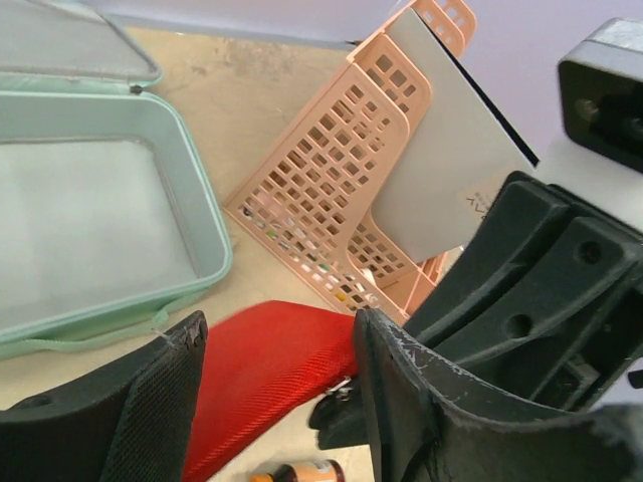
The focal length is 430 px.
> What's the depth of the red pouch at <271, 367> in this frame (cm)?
15.1 centimetres
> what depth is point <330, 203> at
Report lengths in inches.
18.9 inches
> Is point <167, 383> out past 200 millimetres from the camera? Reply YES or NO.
NO
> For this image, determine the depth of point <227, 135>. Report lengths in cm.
61.6 centimetres
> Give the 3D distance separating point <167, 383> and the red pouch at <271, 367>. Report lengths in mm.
57 millimetres
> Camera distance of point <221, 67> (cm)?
66.5 centimetres
